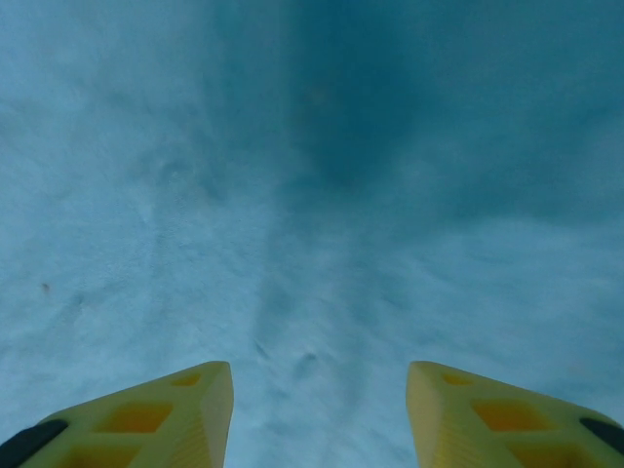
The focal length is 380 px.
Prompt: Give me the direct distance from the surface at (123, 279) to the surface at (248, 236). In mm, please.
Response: About 55mm apart.

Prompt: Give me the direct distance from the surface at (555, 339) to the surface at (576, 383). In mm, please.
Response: About 21mm apart.

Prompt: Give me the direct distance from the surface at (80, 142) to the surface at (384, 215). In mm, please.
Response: About 105mm apart.

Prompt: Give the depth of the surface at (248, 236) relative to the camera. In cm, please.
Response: Roughly 13cm.

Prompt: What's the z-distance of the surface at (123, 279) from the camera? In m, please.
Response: That's 0.15m.

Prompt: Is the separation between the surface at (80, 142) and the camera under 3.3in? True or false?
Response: false

